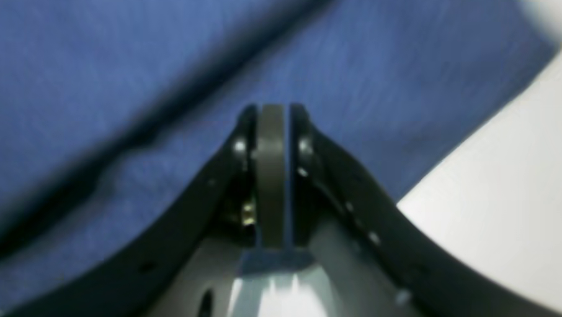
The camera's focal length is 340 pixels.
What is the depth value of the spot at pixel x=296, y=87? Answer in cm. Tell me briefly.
About 18.0 centimetres from the camera.

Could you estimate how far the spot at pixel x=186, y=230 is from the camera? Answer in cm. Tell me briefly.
Depth: 6.8 centimetres.

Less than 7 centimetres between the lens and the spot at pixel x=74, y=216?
no

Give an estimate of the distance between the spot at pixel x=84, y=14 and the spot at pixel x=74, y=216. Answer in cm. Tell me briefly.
Around 12.7 centimetres.

